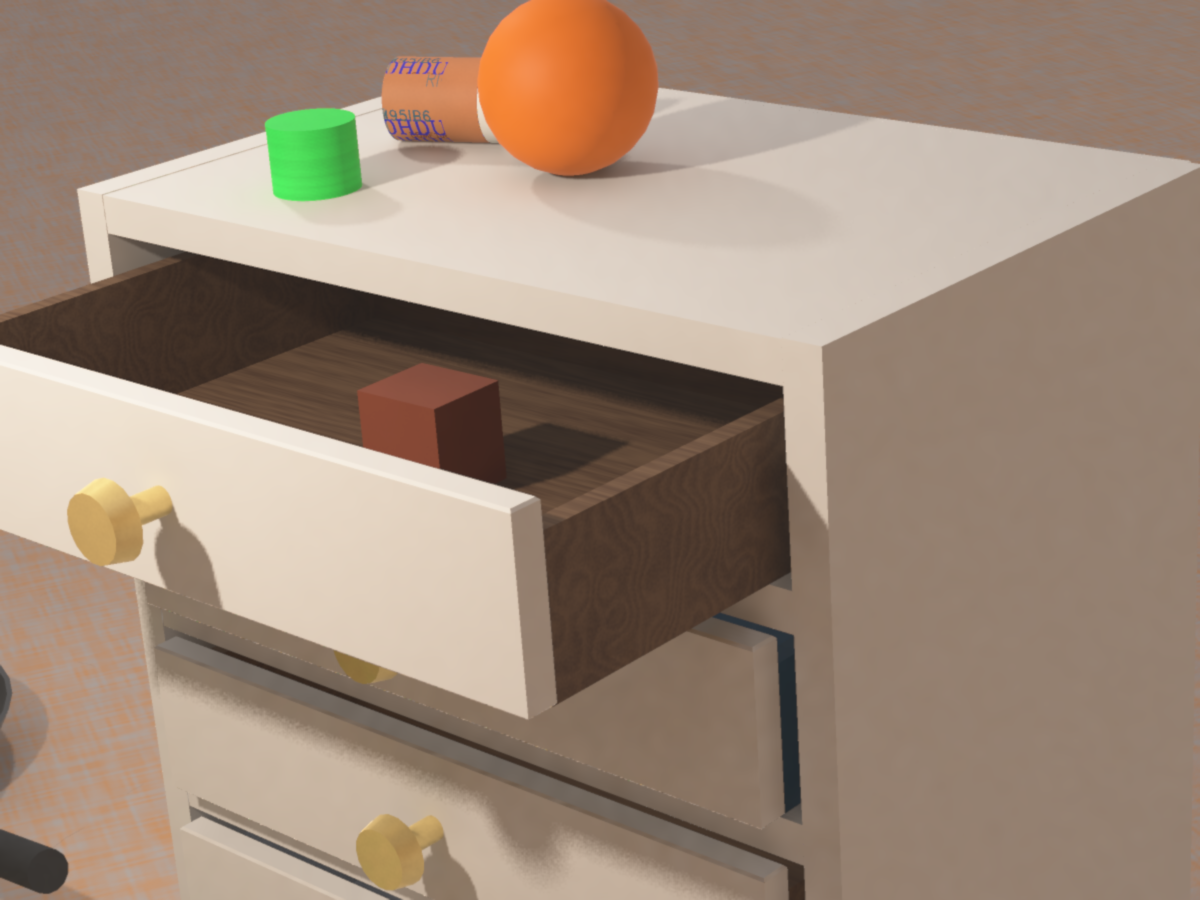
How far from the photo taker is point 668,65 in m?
3.013

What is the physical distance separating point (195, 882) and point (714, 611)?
0.368m

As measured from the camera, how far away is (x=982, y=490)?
83.3 cm

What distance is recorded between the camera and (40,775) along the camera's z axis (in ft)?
4.759

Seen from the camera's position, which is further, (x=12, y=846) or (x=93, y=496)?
(x=12, y=846)

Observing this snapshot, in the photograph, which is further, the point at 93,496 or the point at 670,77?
the point at 670,77

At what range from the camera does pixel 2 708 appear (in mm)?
1440

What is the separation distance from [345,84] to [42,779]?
67.12 inches

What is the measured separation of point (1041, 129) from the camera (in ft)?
8.618

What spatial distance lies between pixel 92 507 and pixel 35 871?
19.08 inches

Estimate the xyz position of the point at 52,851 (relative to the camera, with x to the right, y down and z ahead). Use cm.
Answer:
(-26.2, 19.2, 122.1)

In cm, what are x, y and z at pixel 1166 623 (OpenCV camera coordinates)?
(21.1, 6.5, 95.0)

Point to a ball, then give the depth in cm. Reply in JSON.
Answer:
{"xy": [568, 84], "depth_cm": 90.8}

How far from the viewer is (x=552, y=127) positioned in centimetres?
91.4

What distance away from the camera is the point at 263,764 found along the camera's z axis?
995 mm

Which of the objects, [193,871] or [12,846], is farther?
[12,846]

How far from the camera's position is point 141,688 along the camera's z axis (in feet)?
5.075

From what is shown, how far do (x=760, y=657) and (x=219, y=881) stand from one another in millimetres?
340
